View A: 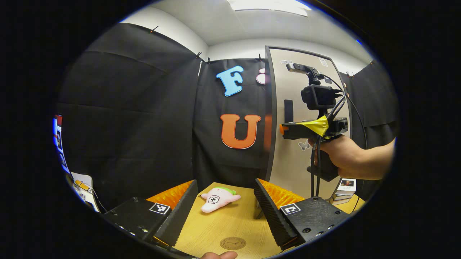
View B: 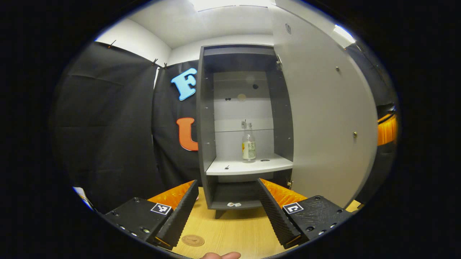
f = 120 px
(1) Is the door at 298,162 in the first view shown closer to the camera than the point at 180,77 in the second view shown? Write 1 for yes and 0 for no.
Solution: 1
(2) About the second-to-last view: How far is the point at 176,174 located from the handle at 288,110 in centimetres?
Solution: 91.8
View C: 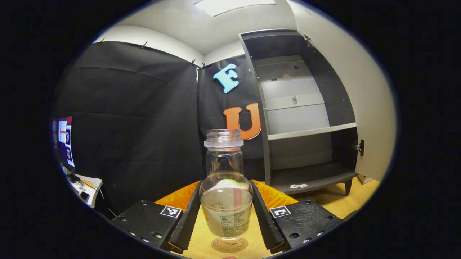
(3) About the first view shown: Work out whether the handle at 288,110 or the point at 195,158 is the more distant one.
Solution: point at 195,158
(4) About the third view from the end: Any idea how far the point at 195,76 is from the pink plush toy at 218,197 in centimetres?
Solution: 112.5
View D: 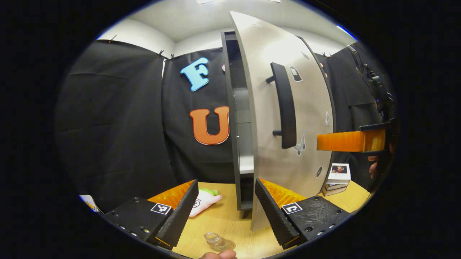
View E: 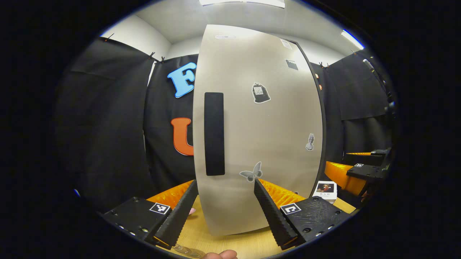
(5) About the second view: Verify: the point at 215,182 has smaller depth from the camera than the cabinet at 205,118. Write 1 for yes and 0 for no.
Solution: 0
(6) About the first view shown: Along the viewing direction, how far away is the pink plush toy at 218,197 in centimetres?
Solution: 51.6
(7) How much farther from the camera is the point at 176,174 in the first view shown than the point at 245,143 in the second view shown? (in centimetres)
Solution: 28.8
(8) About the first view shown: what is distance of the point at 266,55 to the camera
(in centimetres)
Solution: 43.2
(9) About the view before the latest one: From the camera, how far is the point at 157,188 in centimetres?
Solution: 68.4
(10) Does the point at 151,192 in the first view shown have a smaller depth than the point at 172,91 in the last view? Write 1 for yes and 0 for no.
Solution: 1
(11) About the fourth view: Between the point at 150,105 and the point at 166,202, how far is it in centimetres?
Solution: 91.2
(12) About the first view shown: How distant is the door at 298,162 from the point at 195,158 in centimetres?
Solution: 84.9
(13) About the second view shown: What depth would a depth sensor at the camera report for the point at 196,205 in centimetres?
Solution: 56.7
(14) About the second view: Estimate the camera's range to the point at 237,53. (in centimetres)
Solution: 43.3
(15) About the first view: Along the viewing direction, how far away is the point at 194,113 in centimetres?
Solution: 98.3
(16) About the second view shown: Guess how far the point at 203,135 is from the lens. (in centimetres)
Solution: 43.1
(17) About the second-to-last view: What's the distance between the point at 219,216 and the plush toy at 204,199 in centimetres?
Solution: 14.3
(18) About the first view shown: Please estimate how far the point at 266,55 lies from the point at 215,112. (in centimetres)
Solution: 66.1
